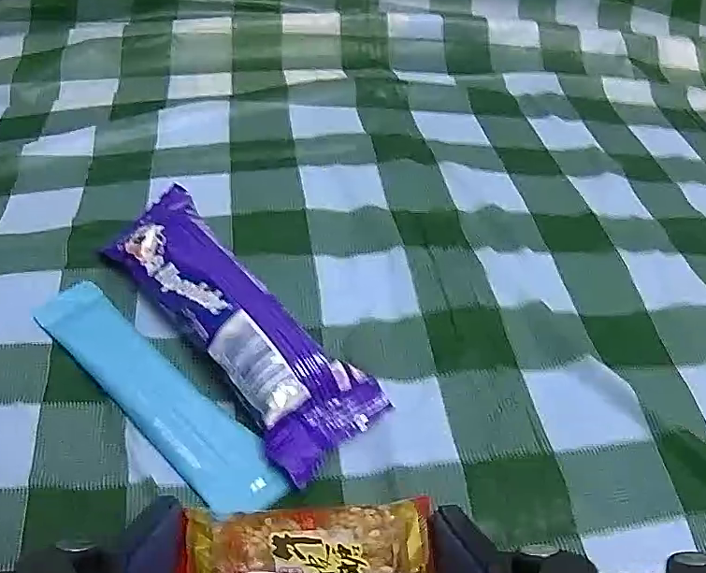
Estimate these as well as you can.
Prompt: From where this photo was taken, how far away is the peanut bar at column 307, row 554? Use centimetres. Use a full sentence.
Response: The peanut bar at column 307, row 554 sits 14.7 centimetres from the camera.

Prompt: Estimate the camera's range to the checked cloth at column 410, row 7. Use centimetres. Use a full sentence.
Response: The checked cloth at column 410, row 7 is at a depth of 40.4 centimetres.

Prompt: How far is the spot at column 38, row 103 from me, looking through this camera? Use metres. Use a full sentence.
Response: From the lens, the spot at column 38, row 103 is about 0.329 metres away.

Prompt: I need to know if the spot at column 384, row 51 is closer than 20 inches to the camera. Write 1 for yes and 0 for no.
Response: 1

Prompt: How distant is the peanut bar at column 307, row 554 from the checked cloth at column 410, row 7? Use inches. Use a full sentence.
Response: The checked cloth at column 410, row 7 and the peanut bar at column 307, row 554 are 13.7 inches apart.

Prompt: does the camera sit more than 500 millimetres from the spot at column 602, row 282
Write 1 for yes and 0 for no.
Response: 0

